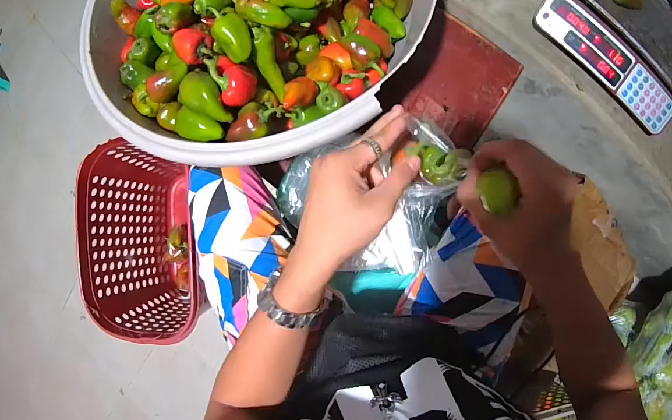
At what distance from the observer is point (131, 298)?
776mm

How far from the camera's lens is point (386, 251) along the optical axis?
55.4 centimetres

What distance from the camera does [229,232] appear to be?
1.460 ft

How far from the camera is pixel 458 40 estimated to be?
1.848 feet

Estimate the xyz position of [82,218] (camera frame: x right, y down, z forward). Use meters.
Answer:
(-0.561, 0.027, 0.653)

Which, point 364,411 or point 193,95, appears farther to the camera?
point 193,95

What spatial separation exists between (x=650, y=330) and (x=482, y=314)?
608 millimetres

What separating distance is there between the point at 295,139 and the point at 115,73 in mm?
331

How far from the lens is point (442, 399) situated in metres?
0.29

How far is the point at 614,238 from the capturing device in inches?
28.56

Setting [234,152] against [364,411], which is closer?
[364,411]

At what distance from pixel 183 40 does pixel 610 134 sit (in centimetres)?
74.5

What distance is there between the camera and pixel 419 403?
0.30 meters

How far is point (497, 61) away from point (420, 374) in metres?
0.53

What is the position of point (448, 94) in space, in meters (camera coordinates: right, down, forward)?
(0.190, -0.193, 0.566)

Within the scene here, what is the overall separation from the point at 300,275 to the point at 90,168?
0.63 metres

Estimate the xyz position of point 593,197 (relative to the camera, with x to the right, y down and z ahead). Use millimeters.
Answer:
(628, -21, 717)

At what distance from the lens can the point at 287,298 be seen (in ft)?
1.05

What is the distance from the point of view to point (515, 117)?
2.534ft

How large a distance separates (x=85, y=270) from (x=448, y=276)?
0.73 meters

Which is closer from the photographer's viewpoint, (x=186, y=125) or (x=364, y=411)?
(x=364, y=411)
